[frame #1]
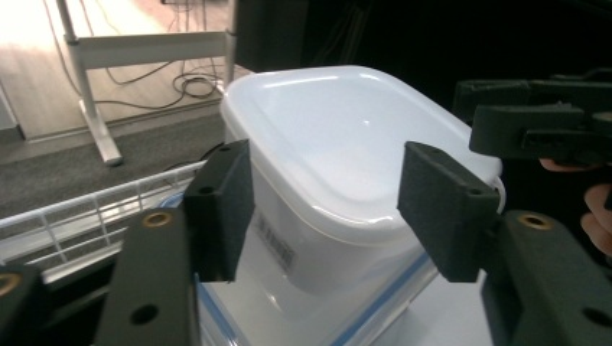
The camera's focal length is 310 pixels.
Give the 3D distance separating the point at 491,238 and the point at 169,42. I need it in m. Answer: approximately 1.78 m
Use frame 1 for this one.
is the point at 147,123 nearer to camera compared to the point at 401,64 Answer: no
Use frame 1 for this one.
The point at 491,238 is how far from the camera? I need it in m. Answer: approximately 0.07 m
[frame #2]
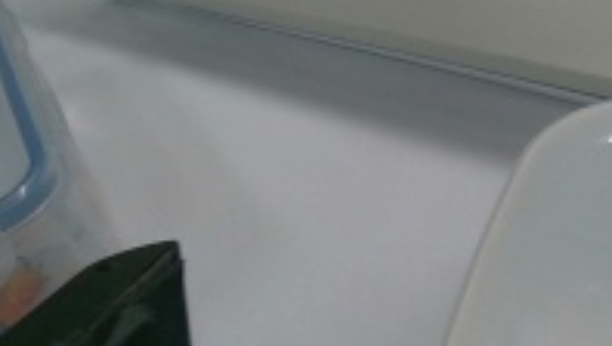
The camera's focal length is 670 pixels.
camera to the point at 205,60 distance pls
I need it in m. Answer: approximately 0.37 m
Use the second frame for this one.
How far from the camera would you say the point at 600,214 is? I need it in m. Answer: approximately 0.21 m
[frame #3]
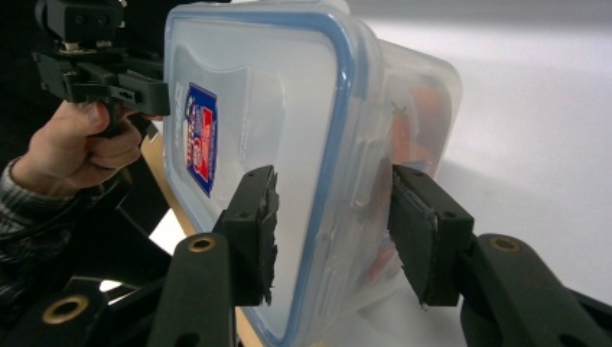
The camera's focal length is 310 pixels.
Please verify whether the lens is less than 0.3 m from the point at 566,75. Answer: yes
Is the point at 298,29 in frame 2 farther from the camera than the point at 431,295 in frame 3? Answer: yes
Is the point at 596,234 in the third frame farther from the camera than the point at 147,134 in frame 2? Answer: no
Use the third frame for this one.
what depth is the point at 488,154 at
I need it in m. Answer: approximately 0.16 m
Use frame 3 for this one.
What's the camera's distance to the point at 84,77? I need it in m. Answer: approximately 0.23 m
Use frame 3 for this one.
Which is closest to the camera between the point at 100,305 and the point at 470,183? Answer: the point at 100,305
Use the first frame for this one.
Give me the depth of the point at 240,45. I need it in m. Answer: approximately 1.96 m
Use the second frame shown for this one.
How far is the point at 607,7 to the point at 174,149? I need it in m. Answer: approximately 0.20 m
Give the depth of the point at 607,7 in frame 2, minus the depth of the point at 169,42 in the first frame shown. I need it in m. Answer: -1.29 m
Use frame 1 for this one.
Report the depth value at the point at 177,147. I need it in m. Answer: approximately 1.54 m
